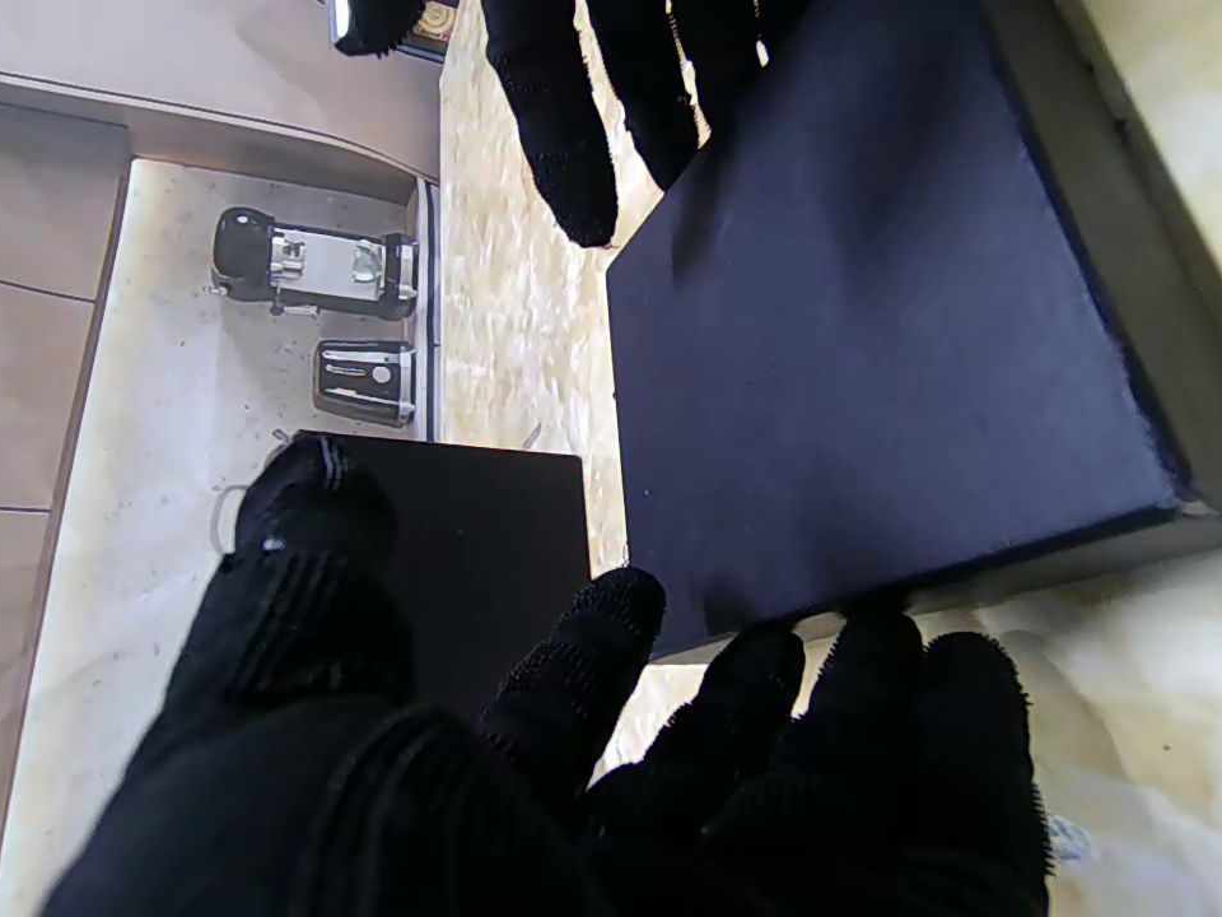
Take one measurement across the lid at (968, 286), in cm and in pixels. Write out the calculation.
Actual span ≈ 13.9 cm
Edge pixels: (614, 357), (1180, 244)
Span in pixels = √((1180 - 614)² + (357 - 244)²) = 577 px
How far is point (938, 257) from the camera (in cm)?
12.4
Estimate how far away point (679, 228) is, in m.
0.203
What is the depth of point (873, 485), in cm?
13.6
